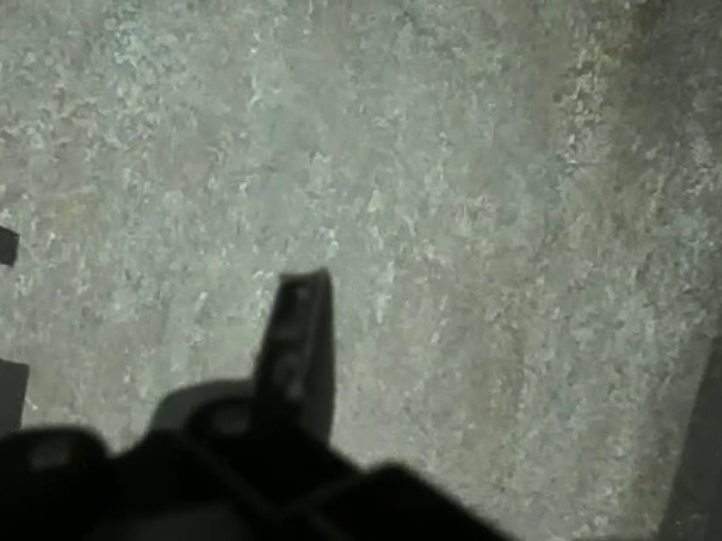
In camera coordinates, the mottled grey floor at (341, 100) has a depth of 106.7 cm.
The camera sees pixel (239, 136) at a depth of 108.5 cm.
The distance from pixel (505, 237) to the mottled grey floor at (341, 100) is 23.3 cm.
In this image, the depth of pixel (218, 318) is roughly 115.8 cm.
From the lens, pixel (450, 206) is about 110.4 cm away.
The actual distance between pixel (239, 136) and pixel (450, 206) is close to 23.8 cm.
Measured from the camera, pixel (167, 7) is 104.0 cm away.
